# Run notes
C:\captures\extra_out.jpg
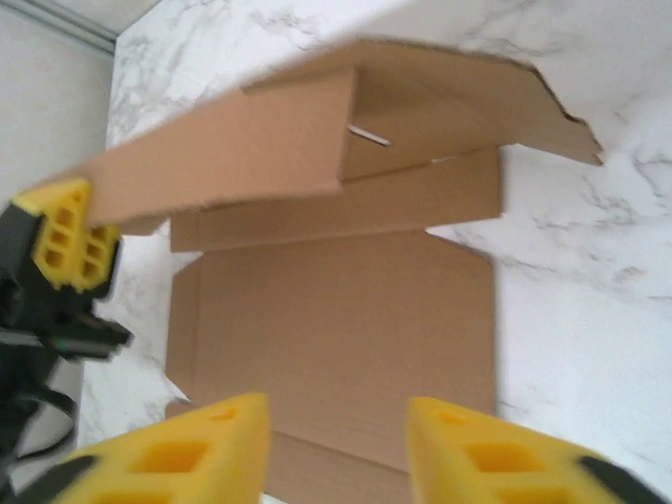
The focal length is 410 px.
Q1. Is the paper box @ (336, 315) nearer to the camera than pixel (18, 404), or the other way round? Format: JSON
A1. {"result": "pixel (18, 404)"}

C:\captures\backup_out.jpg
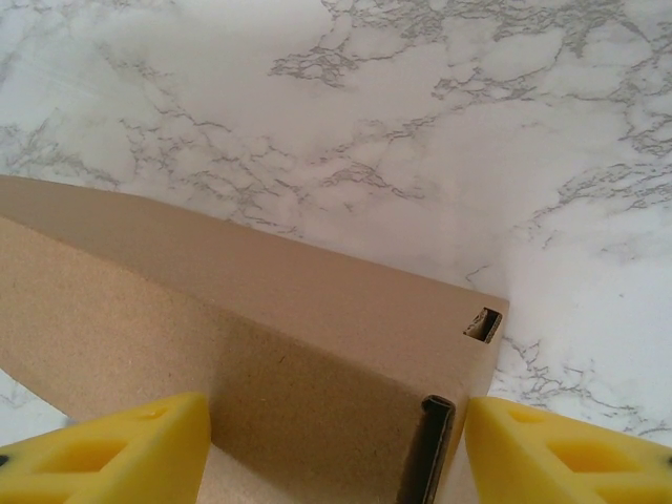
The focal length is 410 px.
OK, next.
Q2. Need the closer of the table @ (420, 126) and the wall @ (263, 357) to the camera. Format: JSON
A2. {"result": "wall"}

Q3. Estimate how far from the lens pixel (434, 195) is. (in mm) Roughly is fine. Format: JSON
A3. {"result_mm": 232}

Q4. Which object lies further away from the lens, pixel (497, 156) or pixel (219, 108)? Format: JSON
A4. {"result": "pixel (219, 108)"}

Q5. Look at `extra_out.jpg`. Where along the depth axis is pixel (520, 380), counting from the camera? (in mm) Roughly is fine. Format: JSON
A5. {"result_mm": 235}

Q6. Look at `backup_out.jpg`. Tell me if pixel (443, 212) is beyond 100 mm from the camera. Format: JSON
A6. {"result": true}

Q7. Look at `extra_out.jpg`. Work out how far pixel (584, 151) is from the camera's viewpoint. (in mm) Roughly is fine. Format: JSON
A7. {"result_mm": 212}

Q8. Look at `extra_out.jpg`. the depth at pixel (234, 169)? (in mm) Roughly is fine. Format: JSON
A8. {"result_mm": 153}

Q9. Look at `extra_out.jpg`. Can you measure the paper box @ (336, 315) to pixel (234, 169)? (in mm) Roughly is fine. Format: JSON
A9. {"result_mm": 193}

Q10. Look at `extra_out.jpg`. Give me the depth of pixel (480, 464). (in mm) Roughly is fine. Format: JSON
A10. {"result_mm": 71}

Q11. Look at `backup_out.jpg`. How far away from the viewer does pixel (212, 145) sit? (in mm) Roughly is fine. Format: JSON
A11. {"result_mm": 304}

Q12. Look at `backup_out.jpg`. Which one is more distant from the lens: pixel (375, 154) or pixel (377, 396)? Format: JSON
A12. {"result": "pixel (375, 154)"}

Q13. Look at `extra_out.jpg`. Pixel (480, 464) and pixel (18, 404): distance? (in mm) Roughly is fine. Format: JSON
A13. {"result_mm": 250}

